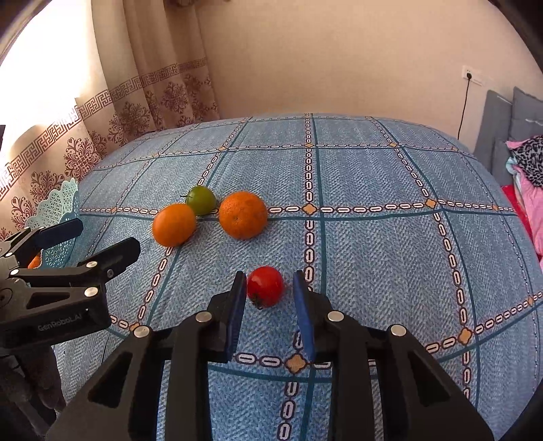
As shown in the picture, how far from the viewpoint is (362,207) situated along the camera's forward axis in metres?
0.182

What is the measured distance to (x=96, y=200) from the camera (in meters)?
0.254

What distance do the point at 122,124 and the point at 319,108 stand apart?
36.72 inches

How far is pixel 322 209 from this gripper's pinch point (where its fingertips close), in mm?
90

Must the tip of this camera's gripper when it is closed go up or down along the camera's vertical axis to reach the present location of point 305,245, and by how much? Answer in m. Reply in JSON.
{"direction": "up", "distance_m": 0.019}

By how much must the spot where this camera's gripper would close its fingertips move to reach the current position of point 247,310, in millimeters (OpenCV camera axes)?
(-16, 23, 6)

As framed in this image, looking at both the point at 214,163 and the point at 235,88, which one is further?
the point at 235,88

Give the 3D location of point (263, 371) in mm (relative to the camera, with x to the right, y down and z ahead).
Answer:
(-4, 91, 106)

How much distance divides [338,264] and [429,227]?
9.7cm

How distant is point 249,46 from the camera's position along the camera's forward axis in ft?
2.521

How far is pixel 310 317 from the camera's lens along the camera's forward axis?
0.262 ft

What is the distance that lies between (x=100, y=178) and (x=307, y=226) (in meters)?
0.392

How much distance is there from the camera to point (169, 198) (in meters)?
0.231

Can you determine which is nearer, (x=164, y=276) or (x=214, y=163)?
(x=164, y=276)

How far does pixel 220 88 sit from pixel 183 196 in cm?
103.4

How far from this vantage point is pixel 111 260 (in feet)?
0.328

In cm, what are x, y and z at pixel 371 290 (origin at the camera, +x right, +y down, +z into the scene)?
(7.2, 4.7, 13.0)

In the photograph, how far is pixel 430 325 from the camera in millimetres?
100

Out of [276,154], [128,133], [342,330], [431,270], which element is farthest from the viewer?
[128,133]

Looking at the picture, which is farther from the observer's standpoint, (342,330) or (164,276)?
(164,276)

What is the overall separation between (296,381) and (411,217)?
164 millimetres

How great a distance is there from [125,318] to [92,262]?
0.080 metres

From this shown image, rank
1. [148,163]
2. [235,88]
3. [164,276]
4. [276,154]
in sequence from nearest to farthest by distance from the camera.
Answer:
1. [164,276]
2. [276,154]
3. [148,163]
4. [235,88]

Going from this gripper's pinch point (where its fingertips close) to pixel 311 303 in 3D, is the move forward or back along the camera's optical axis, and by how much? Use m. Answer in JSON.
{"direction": "back", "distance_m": 0.039}

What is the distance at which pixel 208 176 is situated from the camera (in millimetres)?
246

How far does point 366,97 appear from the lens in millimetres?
865

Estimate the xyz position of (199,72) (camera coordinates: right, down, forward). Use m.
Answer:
(-0.360, -0.781, 0.830)
